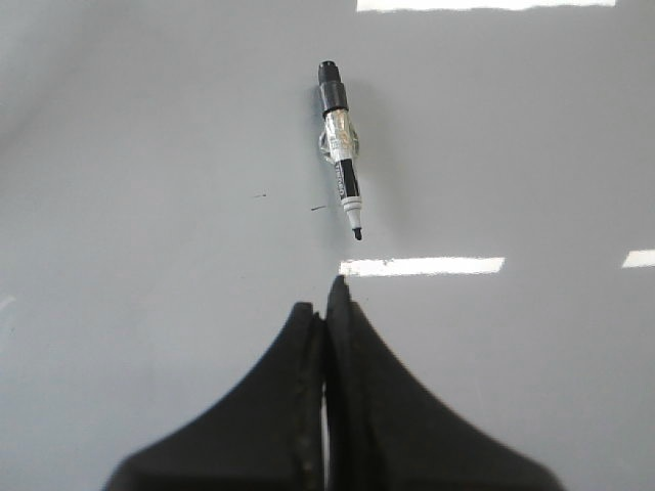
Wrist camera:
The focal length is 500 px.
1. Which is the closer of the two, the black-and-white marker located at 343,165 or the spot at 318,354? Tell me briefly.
Closer: the spot at 318,354
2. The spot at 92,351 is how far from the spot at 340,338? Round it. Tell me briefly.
About 12 inches.
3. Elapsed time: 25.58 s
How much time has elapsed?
The elapsed time is 25.58 s.
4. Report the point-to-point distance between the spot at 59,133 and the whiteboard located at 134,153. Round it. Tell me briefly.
Estimated: 2 inches.
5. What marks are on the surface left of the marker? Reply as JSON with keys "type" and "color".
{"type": "short thin strokes", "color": "black"}
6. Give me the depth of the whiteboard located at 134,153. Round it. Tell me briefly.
Roughly 15 inches.
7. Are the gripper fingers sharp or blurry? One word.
Blurry
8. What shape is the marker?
The marker is long, thin and roughly cylindrical, with a narrow tip.
